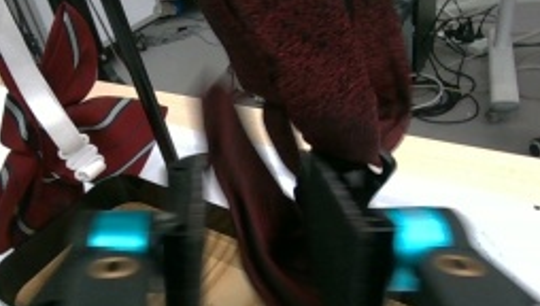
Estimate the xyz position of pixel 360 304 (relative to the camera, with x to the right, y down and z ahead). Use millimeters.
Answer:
(16, 27, 83)

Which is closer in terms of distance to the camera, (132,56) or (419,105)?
(132,56)

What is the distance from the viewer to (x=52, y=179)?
23.5cm

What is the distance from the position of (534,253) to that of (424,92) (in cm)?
141.8

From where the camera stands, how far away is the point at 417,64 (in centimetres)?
165.5

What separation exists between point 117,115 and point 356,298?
217 mm

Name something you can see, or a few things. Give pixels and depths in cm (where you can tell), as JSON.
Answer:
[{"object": "white strap", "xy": [13, 39], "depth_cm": 18.1}, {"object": "dark tie", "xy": [300, 39]}]

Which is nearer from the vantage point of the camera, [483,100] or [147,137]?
[147,137]

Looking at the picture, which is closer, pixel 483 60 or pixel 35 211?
pixel 35 211

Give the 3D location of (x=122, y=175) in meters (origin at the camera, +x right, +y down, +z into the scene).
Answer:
(-0.089, 0.013, 0.269)

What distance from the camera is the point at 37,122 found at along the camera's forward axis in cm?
19.9

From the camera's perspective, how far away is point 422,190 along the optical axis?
26.8 centimetres

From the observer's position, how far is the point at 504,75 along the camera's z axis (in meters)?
1.464

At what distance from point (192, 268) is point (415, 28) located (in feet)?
5.278

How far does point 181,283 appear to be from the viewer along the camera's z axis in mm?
78

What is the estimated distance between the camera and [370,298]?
82 millimetres

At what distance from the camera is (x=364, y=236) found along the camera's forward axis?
8.0 cm

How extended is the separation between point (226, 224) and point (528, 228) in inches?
5.68
